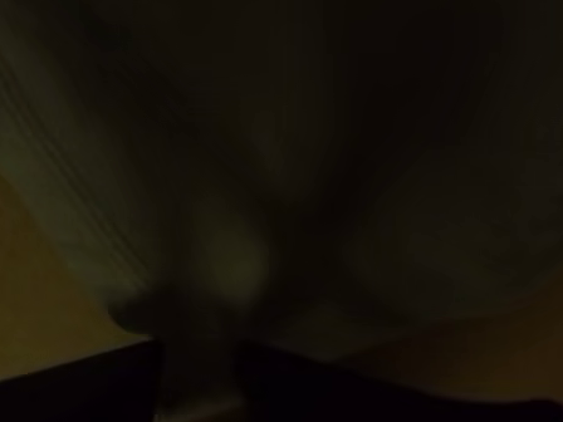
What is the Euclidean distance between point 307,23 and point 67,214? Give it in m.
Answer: 0.070m.
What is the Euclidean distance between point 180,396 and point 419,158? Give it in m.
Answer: 0.099m.
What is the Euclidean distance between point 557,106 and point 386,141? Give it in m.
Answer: 0.059m.
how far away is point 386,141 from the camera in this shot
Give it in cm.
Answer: 10.1cm.
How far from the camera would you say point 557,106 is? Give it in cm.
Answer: 10.6cm.
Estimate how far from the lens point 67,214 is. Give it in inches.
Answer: 3.7in.
